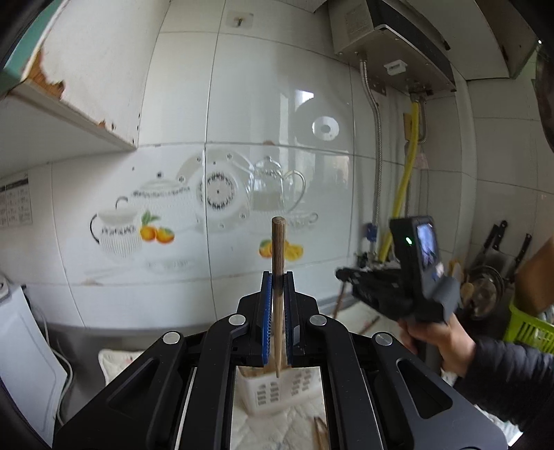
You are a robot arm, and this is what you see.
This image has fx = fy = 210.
1. What's the depth to the spot at [276, 208]?
1: 8.1 inches
2: 16.4 inches
3: 33.1 inches
4: 66.8 inches
2
2. What depth would a depth sensor at the camera report for the spot at [180, 99]?
1: 25.5 inches
2: 11.9 inches
2
3. Along the viewing direction, how far away is the spot at [318, 195]?
1: 33.5 inches
2: 17.7 inches
2
4. how far is the spot at [320, 88] from the spot at [283, 182] in real life
1: 4.4 inches
2: 9.3 inches
3: 13.6 inches
4: 6.4 inches
2
5. What is the distance between the camera and the spot at [412, 226]?
1: 24.9 inches
2: 13.3 inches
3: 7.1 inches
3
6. How much farther away does the spot at [320, 88] sit than the spot at [191, 61]?
1: 3.1 inches
2: 4.5 inches
2
